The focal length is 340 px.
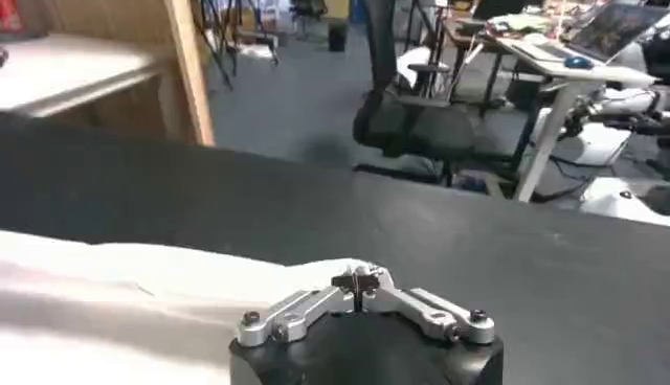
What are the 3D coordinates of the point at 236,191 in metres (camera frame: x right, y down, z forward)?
(-0.135, -0.007, 0.453)

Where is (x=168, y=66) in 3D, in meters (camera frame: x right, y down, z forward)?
(-0.558, -0.428, 1.109)

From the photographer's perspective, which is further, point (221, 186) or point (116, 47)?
point (116, 47)

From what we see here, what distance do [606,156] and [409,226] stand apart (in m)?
2.493

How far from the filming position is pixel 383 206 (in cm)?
44.6

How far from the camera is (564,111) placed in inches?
54.35

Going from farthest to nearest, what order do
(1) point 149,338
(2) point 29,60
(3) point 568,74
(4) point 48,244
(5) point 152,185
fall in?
(3) point 568,74
(2) point 29,60
(5) point 152,185
(4) point 48,244
(1) point 149,338

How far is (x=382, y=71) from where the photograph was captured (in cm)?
145.2

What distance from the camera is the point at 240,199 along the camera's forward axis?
0.440 meters

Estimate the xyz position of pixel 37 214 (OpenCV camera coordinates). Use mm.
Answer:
(-347, 21, 388)

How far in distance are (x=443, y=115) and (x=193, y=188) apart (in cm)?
139.2

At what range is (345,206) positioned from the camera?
44.1 centimetres

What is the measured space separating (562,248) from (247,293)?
0.358 meters

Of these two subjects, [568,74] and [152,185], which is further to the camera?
[568,74]

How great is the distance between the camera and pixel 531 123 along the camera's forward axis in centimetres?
221.7

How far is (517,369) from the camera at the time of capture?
0.268 meters

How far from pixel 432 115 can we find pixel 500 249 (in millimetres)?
1290

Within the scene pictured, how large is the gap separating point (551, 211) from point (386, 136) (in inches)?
41.37

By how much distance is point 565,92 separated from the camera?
1.317 metres

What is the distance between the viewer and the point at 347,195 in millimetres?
462

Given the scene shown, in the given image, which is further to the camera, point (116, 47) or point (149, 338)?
point (116, 47)

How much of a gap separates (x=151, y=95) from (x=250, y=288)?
1103 mm

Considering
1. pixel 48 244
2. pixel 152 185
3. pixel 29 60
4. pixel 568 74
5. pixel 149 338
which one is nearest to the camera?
pixel 149 338
